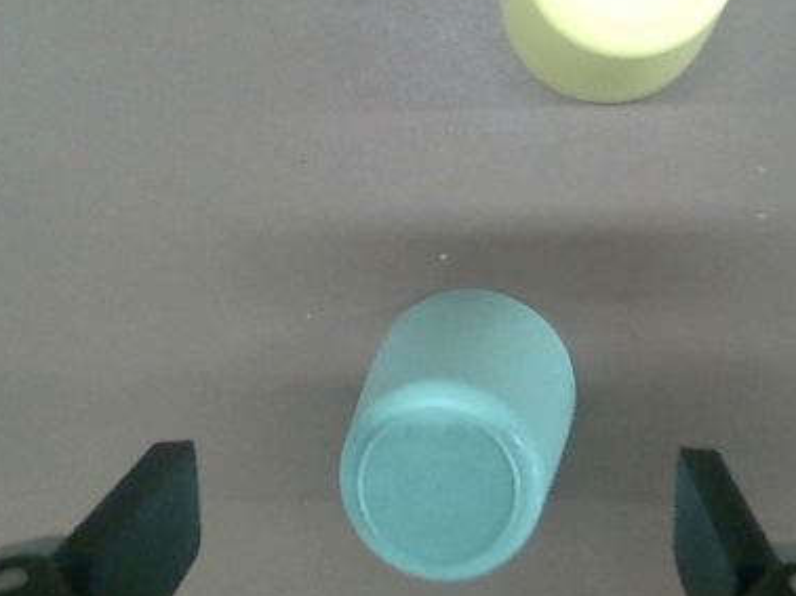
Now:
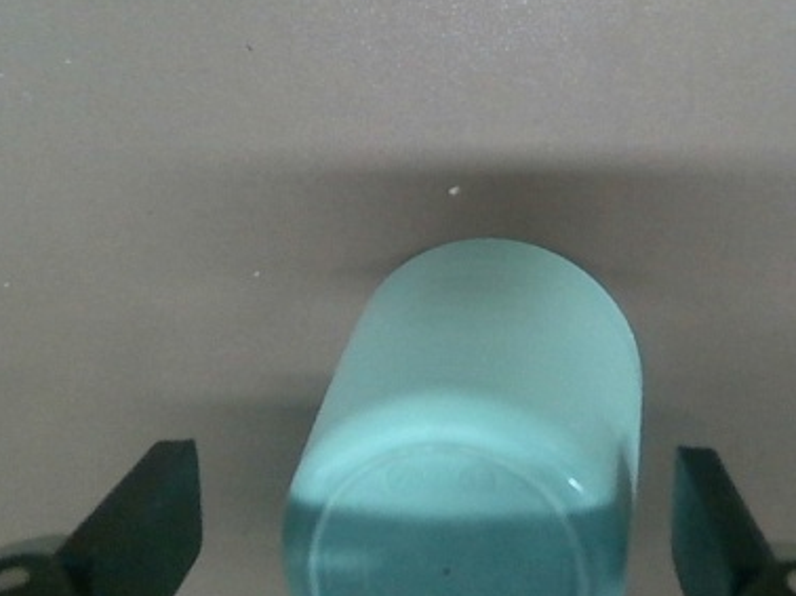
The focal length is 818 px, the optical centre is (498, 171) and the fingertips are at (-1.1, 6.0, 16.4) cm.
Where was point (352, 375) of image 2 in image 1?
[379, 374]
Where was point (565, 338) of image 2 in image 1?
[514, 352]
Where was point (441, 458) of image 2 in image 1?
[434, 419]
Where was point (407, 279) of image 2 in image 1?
[413, 315]
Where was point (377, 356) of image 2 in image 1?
[395, 362]
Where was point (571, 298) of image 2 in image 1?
[524, 327]
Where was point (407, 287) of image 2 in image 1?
[413, 320]
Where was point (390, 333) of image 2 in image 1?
[402, 348]
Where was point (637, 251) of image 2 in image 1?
[570, 294]
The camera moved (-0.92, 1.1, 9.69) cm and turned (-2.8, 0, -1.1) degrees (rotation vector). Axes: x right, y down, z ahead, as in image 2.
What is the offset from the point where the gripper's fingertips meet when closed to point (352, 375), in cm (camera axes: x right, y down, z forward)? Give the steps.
In image 1: (379, 374)
Lens distortion: small
With the camera's turn undone = (379, 374) rotated by (2.8, 0, 1.1) degrees = (377, 330)
Parallax in y = 330 - 375 = -45 px
Pixels from centre = 330 - 171 = 159 px
Depth = (focal length * move down - pixels from centre * move ahead) / parallax = (818 * 1.1 - 159 * 9.69) / (-45) = (899.8 - 1540.71) / (-45) = -640.91 / (-45) = 14.2 cm
Right of the camera = (x - centre x) * depth / focal length = (352 - 498) * 14.2 / 818 = -2.5 cm
Down from the camera = (y - centre y) * depth / focal length = (375 - 171) * 14.2 / 818 = 3.5 cm
Offset = (right, down, depth) - fingertips = (-2.5, 3.5, 14.2) - (-1.1, 6.0, 16.4) = (-1.4, -2.5, -2.2) cm
Between the fingers? no
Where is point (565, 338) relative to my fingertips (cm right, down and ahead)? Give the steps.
In image 1: (514, 352)
Lens distortion: small
With the camera's turn undone = (514, 352) rotated by (2.8, 0, 1.1) degrees = (511, 311)
Parallax in x = 511 - 565 = -54 px
Pixels from centre = 511 - 498 = 13 px
Depth = (focal length * move right - pixels from centre * move ahead) / parallax = (818 * (-0.92) - 13 * 9.69) / (-54) = (-752.56 - 125.97) / (-54) = -878.53 / (-54) = 16.3 cm
Right of the camera = (x - centre x) * depth / focal length = (565 - 498) * 16.3 / 818 = 1.3 cm
Down from the camera = (y - centre y) * depth / focal length = (338 - 171) * 16.3 / 818 = 3.3 cm
Offset = (right, down, depth) - fingertips = (1.3, 3.3, 16.3) - (-1.1, 6.0, 16.4) = (2.4, -2.7, -0.1) cm
Between the fingers? no
